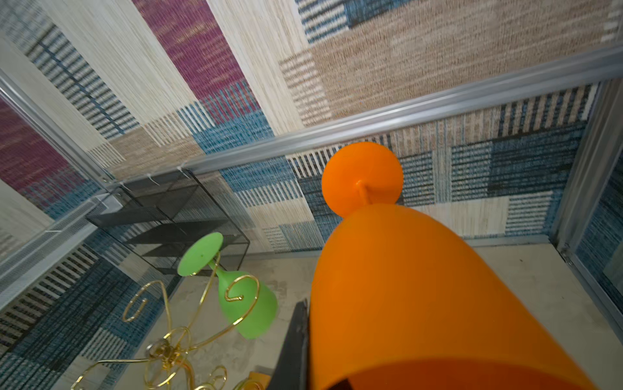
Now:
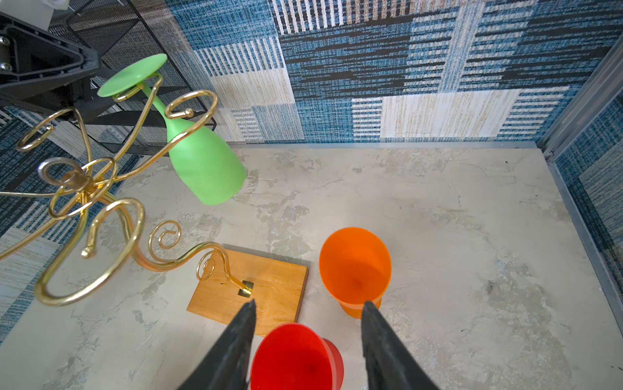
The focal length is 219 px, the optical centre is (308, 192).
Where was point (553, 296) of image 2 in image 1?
out of view
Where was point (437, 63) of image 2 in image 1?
[427, 184]
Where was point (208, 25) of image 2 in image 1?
[245, 177]
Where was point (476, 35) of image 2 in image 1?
[452, 165]
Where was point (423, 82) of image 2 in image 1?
[420, 198]
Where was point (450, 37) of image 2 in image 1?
[431, 168]
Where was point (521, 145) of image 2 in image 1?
[532, 239]
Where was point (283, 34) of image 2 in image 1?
[301, 178]
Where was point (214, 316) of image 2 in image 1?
out of view
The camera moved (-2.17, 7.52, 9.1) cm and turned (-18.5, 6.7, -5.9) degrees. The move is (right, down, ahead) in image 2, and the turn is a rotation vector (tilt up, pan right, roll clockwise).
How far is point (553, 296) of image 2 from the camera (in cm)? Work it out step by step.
In image 1: out of view, so can't triangulate
Depth by eye ≈ 32.8 cm
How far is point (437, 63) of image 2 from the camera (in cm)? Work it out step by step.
In image 1: (427, 184)
Lens distortion: small, but non-square pixels can throw off triangulation
Depth by eye ≈ 42.2 cm
